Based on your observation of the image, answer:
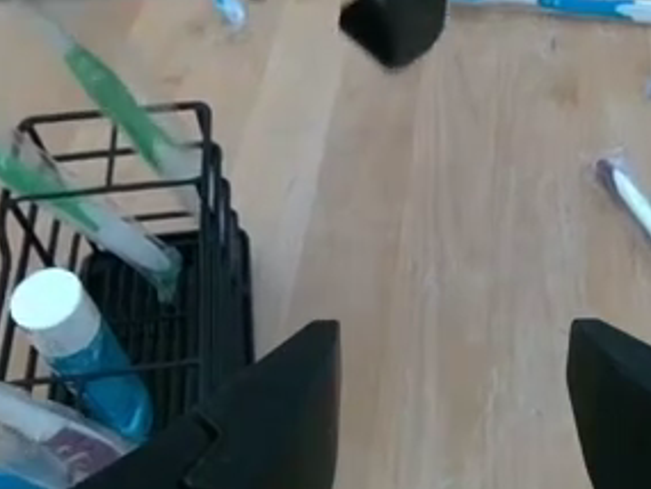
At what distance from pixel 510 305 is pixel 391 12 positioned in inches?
7.78

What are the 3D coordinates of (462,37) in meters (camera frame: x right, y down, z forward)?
(0.087, -0.130, 0.455)

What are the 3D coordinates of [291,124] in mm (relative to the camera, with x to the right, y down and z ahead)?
(-19, -68, 421)

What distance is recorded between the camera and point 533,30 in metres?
0.456

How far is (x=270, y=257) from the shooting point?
0.369 metres

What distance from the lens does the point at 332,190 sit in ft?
1.284

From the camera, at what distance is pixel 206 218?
263 mm

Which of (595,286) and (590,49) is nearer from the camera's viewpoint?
(595,286)

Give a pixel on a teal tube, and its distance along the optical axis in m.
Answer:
(76,353), 0.249 m

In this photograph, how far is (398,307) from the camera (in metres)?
0.348

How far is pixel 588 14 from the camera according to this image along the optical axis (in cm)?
46.1

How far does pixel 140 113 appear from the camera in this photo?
282mm

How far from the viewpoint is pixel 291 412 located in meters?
0.076

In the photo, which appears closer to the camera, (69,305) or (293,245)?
(69,305)

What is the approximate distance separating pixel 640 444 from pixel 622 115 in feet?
1.210

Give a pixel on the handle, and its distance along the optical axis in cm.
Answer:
(122, 106), 27.5 cm

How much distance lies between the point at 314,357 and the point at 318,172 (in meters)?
0.312

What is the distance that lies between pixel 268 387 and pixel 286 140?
1.113 feet

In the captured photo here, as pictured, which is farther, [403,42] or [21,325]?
[21,325]
